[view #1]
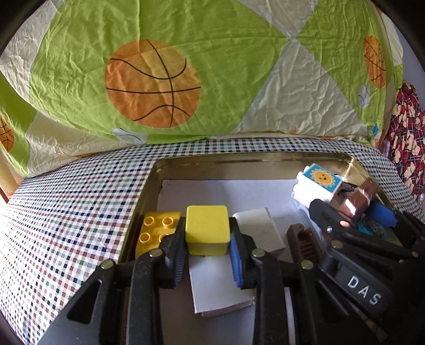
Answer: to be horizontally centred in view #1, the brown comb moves left.
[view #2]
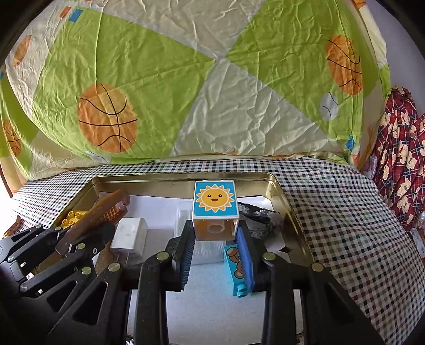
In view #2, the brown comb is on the left.
